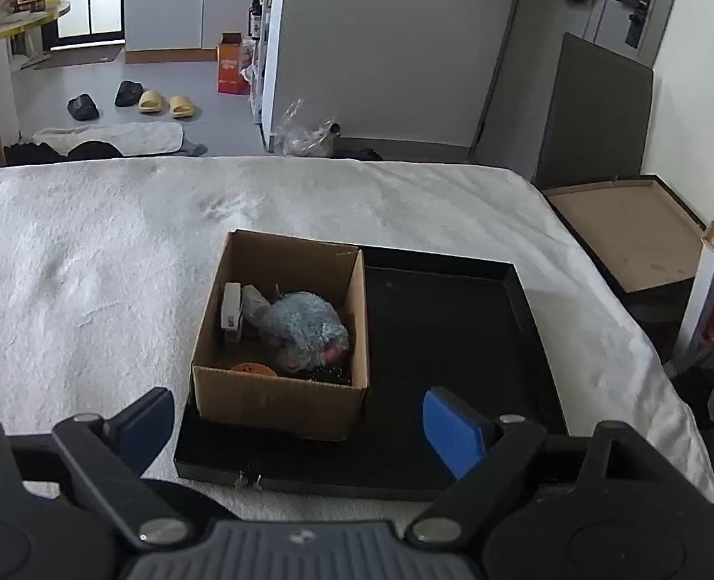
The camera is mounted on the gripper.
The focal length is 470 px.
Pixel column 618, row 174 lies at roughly 1021 millimeters from the camera.
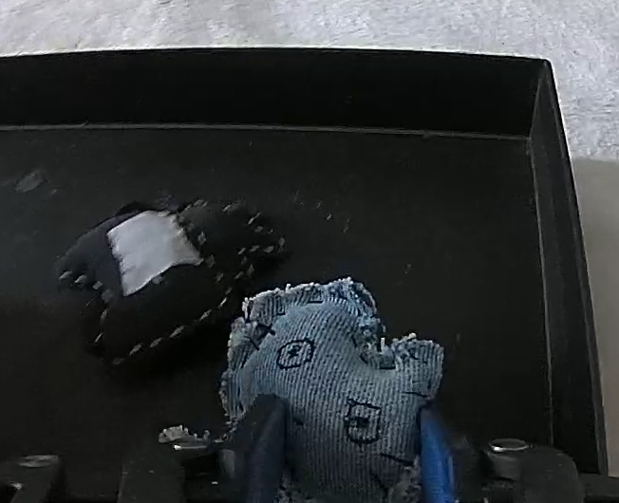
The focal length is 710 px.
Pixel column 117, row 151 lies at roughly 242 millimeters from the camera.
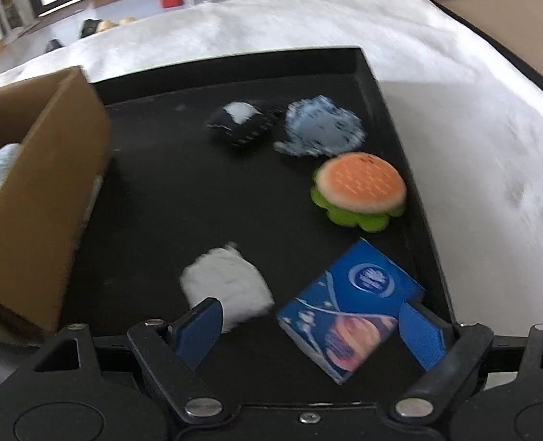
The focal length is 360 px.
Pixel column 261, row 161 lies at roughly 266 millimeters from the camera.
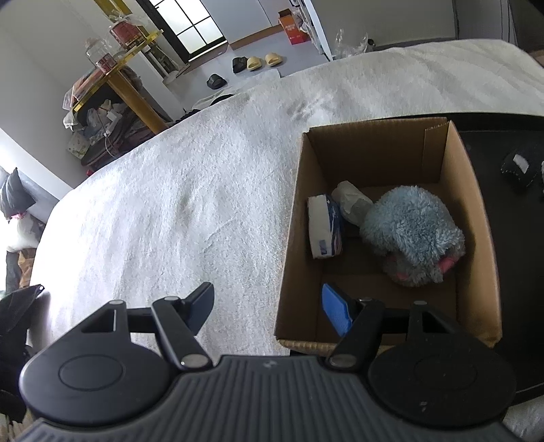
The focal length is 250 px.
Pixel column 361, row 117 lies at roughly 342 millimeters from the camera.
